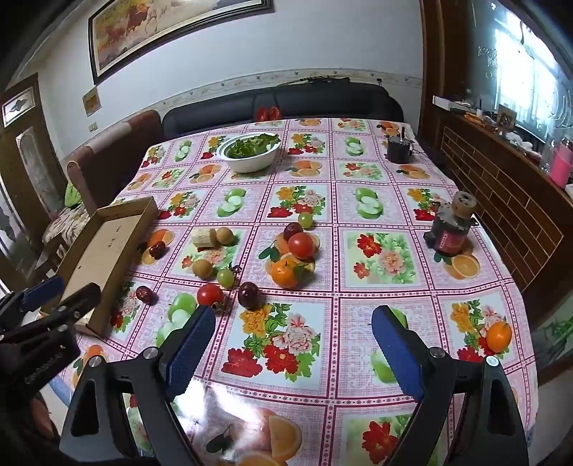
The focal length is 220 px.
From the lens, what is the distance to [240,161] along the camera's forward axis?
1.388ft

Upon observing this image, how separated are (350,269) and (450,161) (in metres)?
1.181

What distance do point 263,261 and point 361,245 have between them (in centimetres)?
13.7

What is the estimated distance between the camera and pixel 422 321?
203mm

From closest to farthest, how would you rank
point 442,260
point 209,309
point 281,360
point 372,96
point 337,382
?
point 209,309 < point 337,382 < point 281,360 < point 442,260 < point 372,96

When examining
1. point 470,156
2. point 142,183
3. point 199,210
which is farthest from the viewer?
point 470,156

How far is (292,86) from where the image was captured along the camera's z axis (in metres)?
1.297

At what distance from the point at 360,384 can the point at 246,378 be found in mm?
108

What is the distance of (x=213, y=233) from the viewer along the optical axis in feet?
1.018

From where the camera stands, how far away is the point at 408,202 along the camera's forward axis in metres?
0.349

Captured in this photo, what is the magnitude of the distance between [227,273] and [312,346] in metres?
0.132

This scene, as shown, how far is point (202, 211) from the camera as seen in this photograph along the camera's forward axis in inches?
15.33

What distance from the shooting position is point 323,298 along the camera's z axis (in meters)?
0.245

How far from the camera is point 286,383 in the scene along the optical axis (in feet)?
0.580

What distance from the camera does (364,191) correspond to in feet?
1.257

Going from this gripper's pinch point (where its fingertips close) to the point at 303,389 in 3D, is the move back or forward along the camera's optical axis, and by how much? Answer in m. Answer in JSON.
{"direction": "forward", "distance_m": 0.042}

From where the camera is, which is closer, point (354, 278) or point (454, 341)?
point (454, 341)

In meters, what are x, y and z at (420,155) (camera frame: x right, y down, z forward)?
(0.348, -0.247, 0.486)

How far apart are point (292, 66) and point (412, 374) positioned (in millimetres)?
1861

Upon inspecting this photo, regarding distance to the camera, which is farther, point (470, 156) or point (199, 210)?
point (470, 156)

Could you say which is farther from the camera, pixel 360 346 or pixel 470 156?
pixel 470 156

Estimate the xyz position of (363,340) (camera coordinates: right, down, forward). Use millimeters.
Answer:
(73, 95, 202)

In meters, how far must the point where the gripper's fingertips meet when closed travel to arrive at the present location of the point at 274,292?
0.130

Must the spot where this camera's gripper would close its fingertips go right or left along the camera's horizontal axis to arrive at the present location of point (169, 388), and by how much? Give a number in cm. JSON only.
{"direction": "left", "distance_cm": 4.3}

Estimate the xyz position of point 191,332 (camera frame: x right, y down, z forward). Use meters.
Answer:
(-0.043, 0.036, 0.081)

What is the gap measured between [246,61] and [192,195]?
1.549 meters

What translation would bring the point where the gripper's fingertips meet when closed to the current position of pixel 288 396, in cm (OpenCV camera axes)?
(-0.5, 9.9, 3.7)
